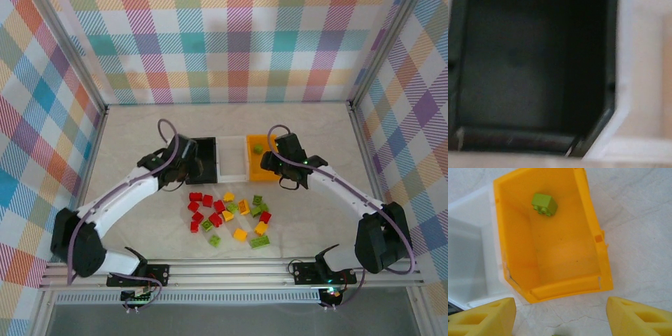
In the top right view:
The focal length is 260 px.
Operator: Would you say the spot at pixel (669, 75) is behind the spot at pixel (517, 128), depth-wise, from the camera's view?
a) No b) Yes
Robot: b
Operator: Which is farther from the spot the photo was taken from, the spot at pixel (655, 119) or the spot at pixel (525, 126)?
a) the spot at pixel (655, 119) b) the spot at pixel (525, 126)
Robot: a
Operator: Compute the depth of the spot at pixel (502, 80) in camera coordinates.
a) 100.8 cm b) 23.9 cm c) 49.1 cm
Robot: b
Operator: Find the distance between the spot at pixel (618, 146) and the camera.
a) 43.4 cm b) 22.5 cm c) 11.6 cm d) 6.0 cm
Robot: b
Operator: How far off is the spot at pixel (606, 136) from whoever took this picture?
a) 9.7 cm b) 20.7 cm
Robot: b
